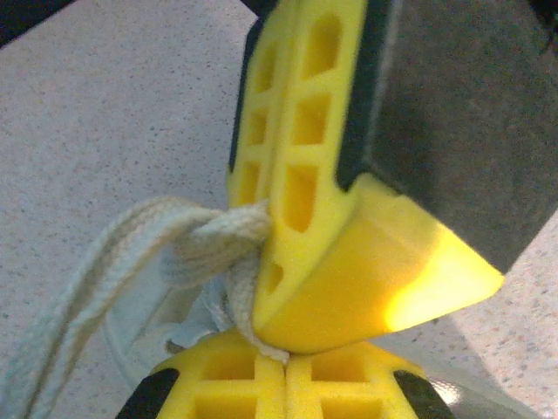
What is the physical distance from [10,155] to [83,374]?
0.213 meters

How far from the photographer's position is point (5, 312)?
0.217m

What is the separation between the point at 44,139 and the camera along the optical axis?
0.989 feet

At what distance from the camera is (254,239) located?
0.198 feet

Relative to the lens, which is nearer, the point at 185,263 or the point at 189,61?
the point at 185,263

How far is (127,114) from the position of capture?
31.0cm

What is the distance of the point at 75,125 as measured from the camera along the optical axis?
12.12 inches

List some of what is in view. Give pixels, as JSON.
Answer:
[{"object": "lace", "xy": [231, 236]}]

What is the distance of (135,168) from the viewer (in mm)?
274

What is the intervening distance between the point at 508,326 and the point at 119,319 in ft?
0.677

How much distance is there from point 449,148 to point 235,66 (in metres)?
0.325

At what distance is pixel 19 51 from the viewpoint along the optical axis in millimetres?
383

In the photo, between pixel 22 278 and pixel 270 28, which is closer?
pixel 270 28

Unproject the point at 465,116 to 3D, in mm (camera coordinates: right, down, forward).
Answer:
(24, -12, 44)

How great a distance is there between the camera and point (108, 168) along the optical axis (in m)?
0.276

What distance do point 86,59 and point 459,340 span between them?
0.426m

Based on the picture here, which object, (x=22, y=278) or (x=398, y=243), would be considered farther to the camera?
(x=22, y=278)

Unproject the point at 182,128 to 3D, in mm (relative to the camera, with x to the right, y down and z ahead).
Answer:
(-83, -69, 293)
